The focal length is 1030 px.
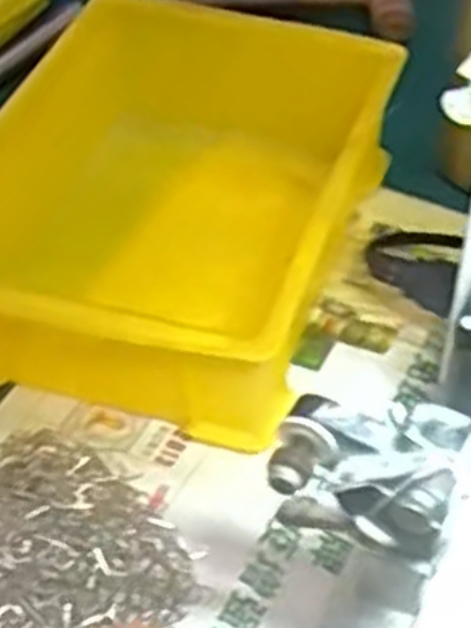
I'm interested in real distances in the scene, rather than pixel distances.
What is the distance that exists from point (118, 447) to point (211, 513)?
58 millimetres

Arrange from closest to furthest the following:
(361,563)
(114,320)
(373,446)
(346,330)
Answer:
(373,446), (361,563), (114,320), (346,330)

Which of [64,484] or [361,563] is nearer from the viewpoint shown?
[361,563]

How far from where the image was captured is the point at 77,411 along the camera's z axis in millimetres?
487

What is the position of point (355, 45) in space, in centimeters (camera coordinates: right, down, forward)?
(7.0, -15.4, 60.9)

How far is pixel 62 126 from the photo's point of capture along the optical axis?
57.1cm

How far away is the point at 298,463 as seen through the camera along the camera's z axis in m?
0.305

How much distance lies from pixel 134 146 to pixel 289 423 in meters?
0.320

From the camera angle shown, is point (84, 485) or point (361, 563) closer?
point (361, 563)

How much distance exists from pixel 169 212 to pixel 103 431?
0.156 meters

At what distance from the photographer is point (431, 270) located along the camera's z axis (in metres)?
0.461

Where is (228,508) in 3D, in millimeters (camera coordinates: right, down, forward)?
(-3, 85, 443)

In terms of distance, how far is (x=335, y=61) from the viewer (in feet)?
2.004

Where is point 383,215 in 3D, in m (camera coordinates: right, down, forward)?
(0.085, -0.056, 0.588)

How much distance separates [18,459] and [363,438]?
20.4cm

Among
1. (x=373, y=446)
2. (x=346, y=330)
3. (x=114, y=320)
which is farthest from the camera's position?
(x=346, y=330)

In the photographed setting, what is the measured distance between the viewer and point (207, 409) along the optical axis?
0.470 metres

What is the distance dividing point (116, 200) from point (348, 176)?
0.146m

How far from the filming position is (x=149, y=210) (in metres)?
0.581

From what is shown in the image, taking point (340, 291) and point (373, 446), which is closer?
point (373, 446)

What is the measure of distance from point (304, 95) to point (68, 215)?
0.171 meters

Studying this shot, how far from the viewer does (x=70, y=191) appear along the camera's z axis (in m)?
0.559

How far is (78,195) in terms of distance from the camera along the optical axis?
562 millimetres
